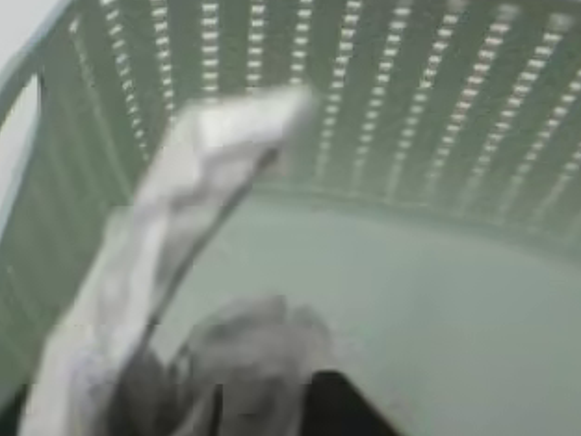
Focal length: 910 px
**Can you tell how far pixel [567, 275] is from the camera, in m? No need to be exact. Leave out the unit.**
0.26

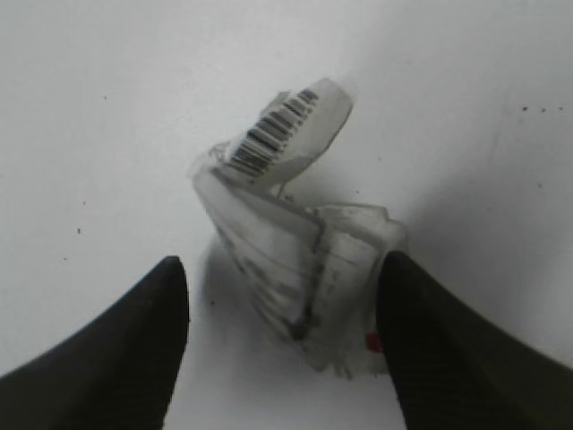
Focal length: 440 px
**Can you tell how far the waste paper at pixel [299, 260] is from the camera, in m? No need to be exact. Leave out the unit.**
0.10

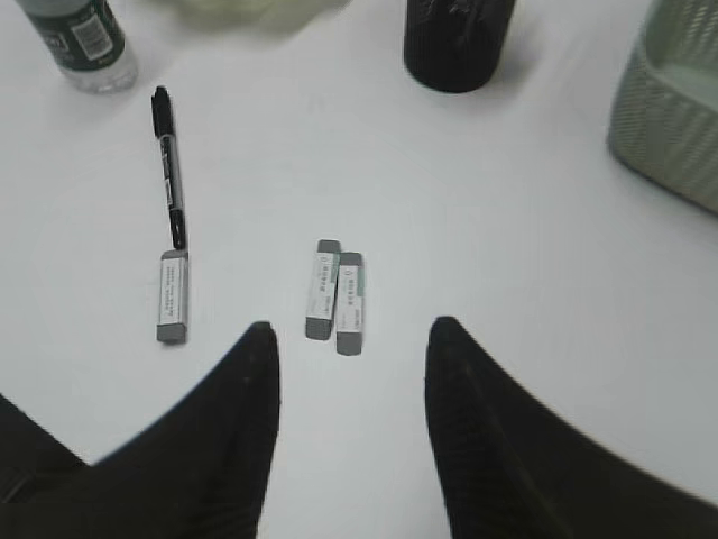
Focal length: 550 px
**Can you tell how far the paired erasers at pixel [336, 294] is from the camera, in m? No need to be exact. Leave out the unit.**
0.34

